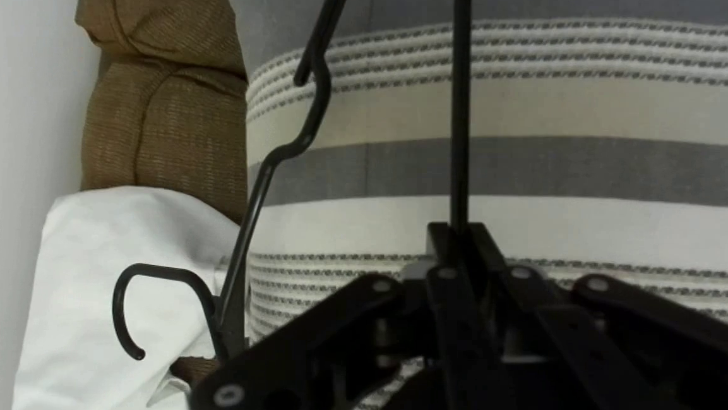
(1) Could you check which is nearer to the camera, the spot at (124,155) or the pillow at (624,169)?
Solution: The pillow at (624,169).
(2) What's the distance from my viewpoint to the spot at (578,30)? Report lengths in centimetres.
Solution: 17.0 centimetres.
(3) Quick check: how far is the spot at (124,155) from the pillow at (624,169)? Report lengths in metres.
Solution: 0.328 metres.
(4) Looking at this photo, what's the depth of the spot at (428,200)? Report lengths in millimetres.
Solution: 174 millimetres.
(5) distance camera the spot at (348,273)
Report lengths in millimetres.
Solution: 182 millimetres.
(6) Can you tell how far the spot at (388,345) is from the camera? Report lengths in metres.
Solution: 0.122 metres.
